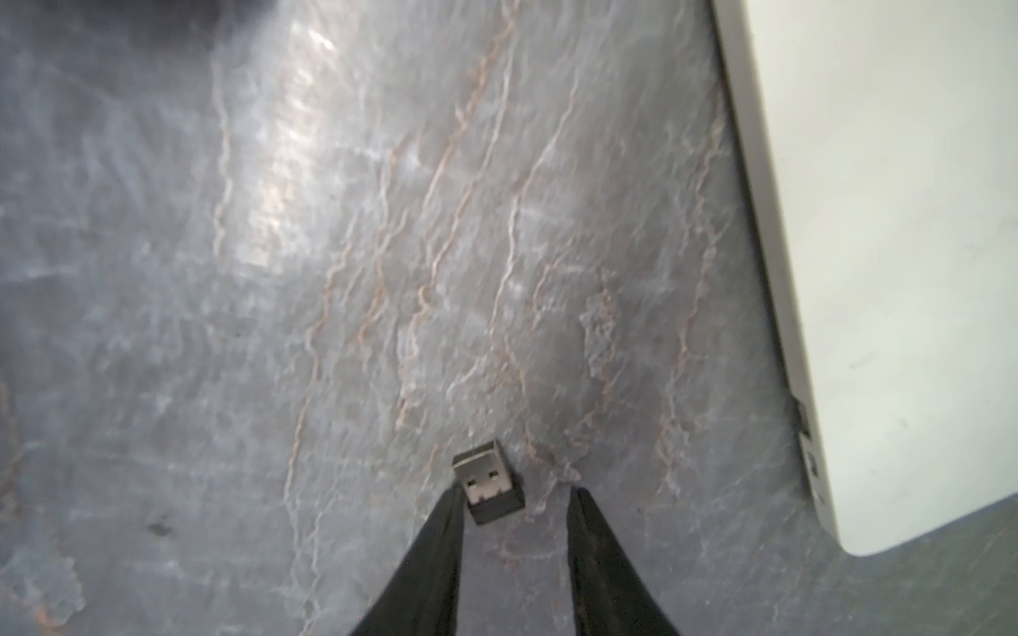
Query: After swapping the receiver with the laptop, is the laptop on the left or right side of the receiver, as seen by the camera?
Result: left
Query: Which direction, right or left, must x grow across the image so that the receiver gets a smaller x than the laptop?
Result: right
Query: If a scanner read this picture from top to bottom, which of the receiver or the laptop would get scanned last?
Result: the receiver
